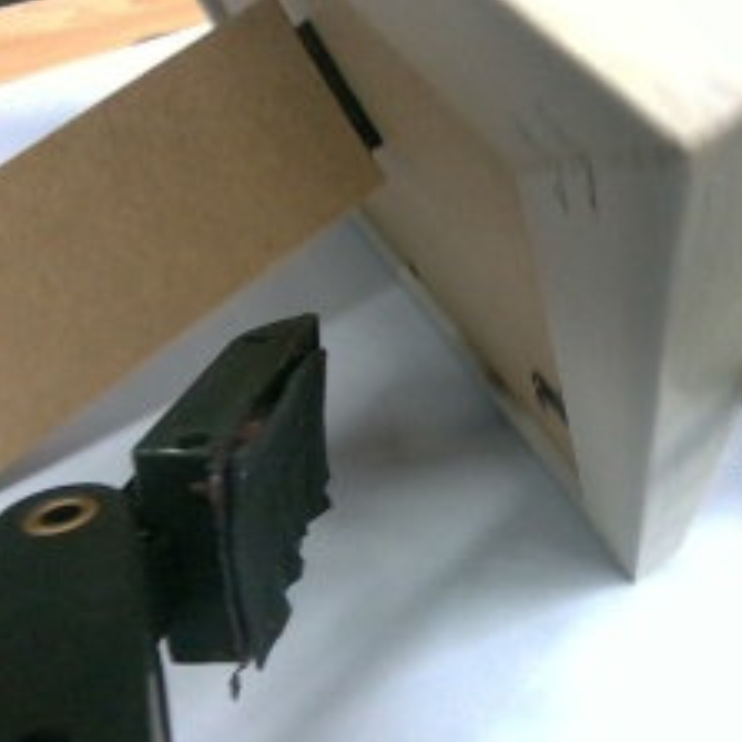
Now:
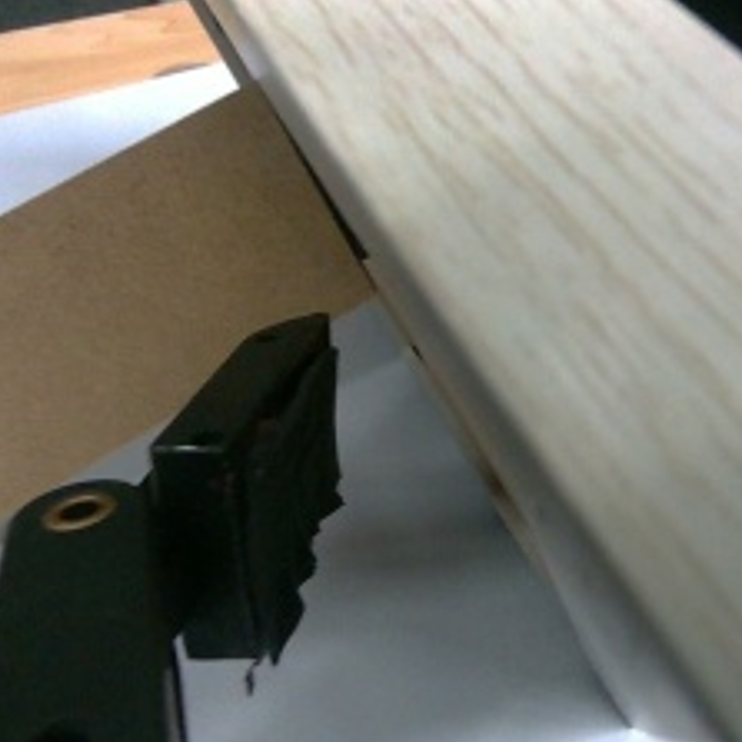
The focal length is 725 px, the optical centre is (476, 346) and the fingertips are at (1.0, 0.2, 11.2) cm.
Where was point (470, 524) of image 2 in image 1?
[475, 424]
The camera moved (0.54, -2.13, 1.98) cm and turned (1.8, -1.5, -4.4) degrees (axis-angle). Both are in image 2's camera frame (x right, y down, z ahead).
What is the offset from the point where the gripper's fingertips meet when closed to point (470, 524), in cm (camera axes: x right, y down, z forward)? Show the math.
Match in image 1: (475, 424)
Lens distortion: small
Corrected for the turn = (475, 424) rotated by (-1.8, 1.5, 4.4) degrees = (487, 448)
Disparity in y = 448 − 524 = -76 px
Pixels from centre = 448 − 346 = 102 px
Depth = (focal length × move down − pixels from centre × move ahead) ÷ disparity = (725 × (-2.13) − 102 × 1.98) ÷ (-76) = (-1544.25 − 201.96) ÷ (-76) = -1746.21 ÷ (-76) = 23.0 cm
Right of the camera = (x − centre x) × depth ÷ focal length = (470 − 476) × 23.0 ÷ 725 = -0.2 cm
Down from the camera = (y − centre y) × depth ÷ focal length = (524 − 346) × 23.0 ÷ 725 = 5.6 cm
From the fingertips = (right, down, depth) − fingertips = (-0.2, 5.6, 23.0) − (1.0, 0.2, 11.2) = (-1.2, 5.4, 11.8) cm
Between the fingers? no
